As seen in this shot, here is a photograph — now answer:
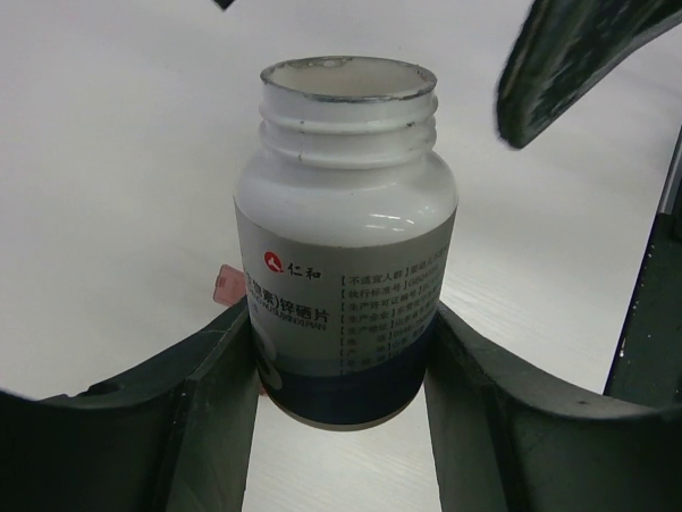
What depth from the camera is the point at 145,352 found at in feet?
1.133

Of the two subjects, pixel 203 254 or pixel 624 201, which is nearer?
pixel 203 254

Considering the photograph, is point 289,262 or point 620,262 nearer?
point 289,262

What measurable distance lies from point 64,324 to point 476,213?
1.180 ft

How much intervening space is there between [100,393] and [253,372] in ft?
0.193

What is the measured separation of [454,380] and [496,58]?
0.447 m

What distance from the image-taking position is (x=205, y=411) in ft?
0.283

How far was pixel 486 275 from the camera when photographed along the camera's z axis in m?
0.395

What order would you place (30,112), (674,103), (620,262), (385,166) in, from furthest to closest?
(674,103), (620,262), (30,112), (385,166)

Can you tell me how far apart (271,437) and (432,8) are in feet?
1.459

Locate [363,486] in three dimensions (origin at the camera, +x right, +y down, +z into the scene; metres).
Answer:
(0.017, 0.177, 0.340)

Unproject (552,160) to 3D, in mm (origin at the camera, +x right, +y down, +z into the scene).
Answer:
(207, -93, 432)

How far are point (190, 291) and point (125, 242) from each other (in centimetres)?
6.8

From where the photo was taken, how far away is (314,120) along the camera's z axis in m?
0.075

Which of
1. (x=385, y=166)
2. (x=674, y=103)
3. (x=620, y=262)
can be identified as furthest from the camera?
(x=674, y=103)

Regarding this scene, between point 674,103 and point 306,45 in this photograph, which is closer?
point 306,45

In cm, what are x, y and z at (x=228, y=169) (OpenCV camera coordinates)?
(-10.0, -7.6, 39.1)

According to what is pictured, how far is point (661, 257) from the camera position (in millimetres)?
418

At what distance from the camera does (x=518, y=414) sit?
63mm

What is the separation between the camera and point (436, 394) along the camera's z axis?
119mm

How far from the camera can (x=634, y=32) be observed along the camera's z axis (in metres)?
0.074

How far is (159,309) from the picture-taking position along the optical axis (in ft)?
1.164

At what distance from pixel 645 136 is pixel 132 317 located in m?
0.520
